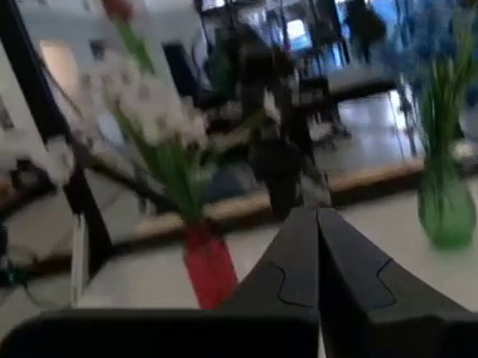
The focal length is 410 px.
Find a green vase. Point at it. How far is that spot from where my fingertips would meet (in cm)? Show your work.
Where the fingertips would meet: at (316, 224), depth ≈ 10.9 cm
Green vase: at (447, 209), depth ≈ 52.2 cm
Forward = object depth - fingertip depth = 52.2 - 10.9 = 41.3 cm
Right of the fingertips ≈ 20.7 cm
Down from the fingertips ≈ 5.2 cm
Distance = √(forward² + right² + down²) = √(41.3² + 20.7² + 5.2²) = 46.5 cm
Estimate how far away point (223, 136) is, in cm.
59.6
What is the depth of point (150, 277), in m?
0.680
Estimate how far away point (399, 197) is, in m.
0.734
